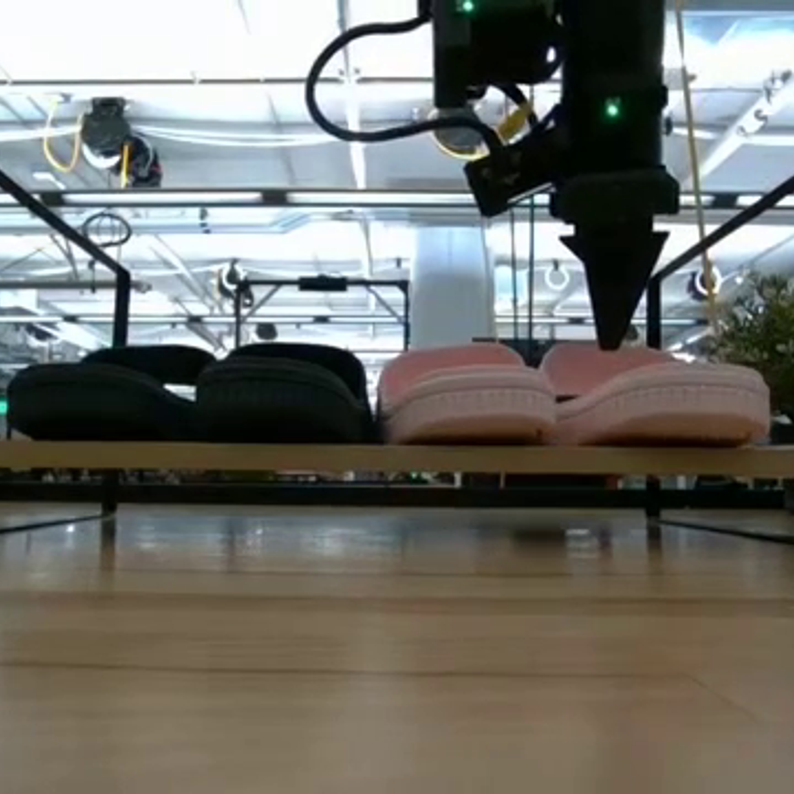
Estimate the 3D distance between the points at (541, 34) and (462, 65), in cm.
4.5
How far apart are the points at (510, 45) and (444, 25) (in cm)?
3.8
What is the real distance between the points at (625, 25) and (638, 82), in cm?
3.0
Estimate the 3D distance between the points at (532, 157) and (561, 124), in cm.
2.5
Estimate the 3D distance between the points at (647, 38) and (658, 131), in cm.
4.8
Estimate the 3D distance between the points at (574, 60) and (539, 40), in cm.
2.3
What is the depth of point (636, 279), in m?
0.41
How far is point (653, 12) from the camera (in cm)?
38.6
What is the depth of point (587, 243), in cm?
41.0
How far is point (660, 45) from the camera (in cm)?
39.3
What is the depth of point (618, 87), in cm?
38.9
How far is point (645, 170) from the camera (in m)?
0.34
